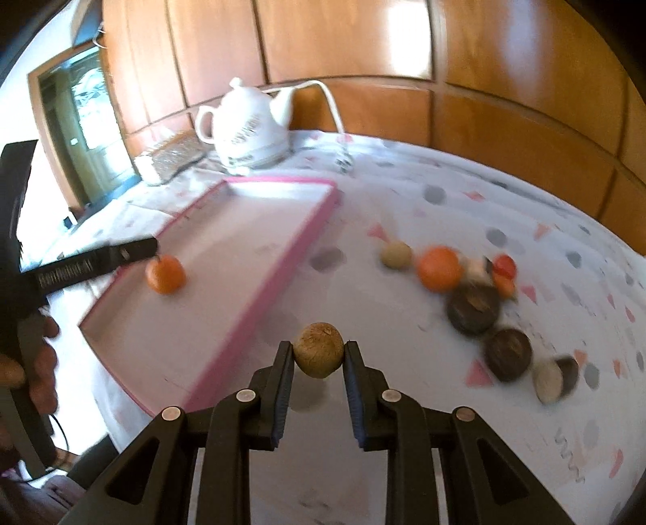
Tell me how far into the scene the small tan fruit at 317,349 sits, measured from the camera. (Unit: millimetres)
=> roughly 108 millimetres
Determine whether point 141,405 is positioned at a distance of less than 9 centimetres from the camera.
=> no
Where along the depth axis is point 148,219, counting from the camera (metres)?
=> roughly 0.378 metres
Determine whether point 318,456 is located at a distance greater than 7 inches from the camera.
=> no
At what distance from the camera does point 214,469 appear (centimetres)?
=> roughly 4.6 centimetres
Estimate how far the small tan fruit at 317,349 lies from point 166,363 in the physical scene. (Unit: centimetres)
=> roughly 14.5 centimetres
